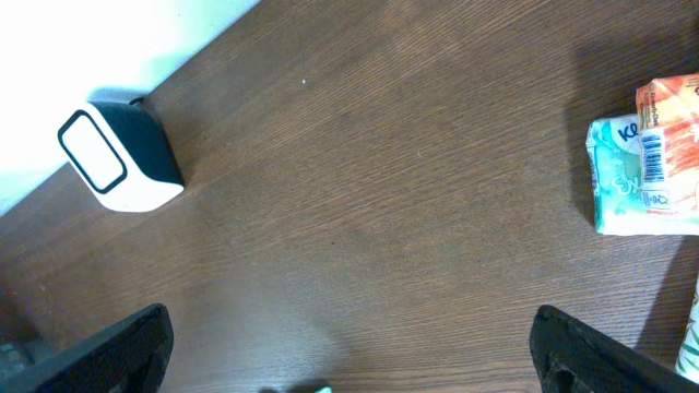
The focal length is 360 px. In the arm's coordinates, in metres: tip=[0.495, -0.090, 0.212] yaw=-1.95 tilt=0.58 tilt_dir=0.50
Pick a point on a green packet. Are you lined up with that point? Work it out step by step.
Green packet: pixel (623, 218)
Where the gripper would land: (469, 222)
Offset right in the image ≈ 0.096 m
Offset up in the image ≈ 0.013 m
Image right, in the arm's axes = (cos(yaw), sin(yaw)) = (cos(-1.95), sin(-1.95)) = (-0.370, -0.929)
Image up, in the arm's axes = (-sin(yaw), cos(yaw)) = (0.929, -0.370)
Move = offset right × image right + offset up × image up = 0.096 × (-0.370, -0.929) + 0.013 × (0.929, -0.370) = (-0.023, -0.094) m
Target = tip + move = (0.495, -0.090) + (-0.023, -0.094) = (0.472, -0.184) m
Length of the move = √((-0.023)² + (-0.094)²) = 0.097 m
Lined up (within 0.02 m)? 0.097 ≥ 0.02, so no
